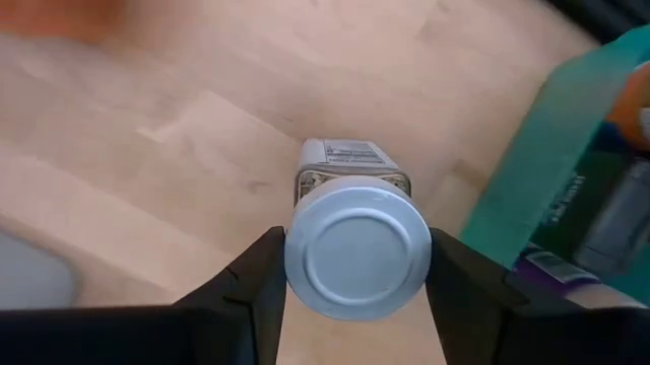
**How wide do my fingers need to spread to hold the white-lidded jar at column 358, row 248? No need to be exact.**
approximately 4 cm

